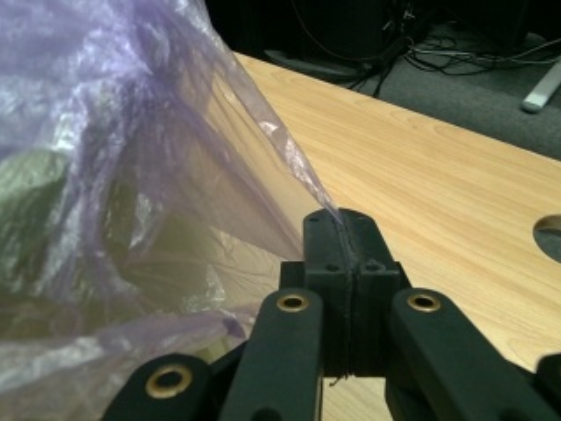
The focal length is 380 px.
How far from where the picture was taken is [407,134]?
36.5 cm

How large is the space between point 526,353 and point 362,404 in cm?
10.4

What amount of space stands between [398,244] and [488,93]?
1485mm

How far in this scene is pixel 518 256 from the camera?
0.26m

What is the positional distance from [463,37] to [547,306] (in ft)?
6.29

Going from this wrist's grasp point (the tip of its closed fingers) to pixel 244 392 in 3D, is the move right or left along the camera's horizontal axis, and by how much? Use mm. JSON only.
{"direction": "left", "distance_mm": 20}

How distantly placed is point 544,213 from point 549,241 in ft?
0.08

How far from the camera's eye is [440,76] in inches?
62.84

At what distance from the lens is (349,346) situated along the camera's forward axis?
0.08 metres

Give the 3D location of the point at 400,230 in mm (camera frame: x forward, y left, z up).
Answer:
(288, -93, -15)

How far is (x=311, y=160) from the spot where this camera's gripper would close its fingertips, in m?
0.25

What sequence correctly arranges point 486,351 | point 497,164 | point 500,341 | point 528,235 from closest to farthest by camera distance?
point 486,351, point 500,341, point 528,235, point 497,164

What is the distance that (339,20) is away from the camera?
4.682 ft

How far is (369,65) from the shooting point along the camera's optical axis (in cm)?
160.8

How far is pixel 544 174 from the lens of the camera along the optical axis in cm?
30.9

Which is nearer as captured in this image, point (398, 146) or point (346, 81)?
point (398, 146)

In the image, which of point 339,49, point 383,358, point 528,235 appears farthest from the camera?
point 339,49

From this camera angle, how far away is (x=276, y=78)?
46.3 cm

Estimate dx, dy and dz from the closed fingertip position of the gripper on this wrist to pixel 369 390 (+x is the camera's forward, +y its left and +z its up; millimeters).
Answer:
(104, -36, -97)

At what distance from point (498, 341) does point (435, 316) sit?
203mm

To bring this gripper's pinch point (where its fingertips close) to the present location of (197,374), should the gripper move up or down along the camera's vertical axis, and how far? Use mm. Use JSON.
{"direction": "down", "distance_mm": 17}

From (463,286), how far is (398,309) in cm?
21.5

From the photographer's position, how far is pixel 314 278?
7.7 cm

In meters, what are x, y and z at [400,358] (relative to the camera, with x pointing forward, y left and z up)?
(0.067, -0.022, -0.027)

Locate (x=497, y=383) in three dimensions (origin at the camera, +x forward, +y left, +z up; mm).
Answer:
(48, -28, -23)

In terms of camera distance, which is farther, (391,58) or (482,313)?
(391,58)

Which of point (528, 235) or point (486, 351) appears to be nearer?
point (486, 351)
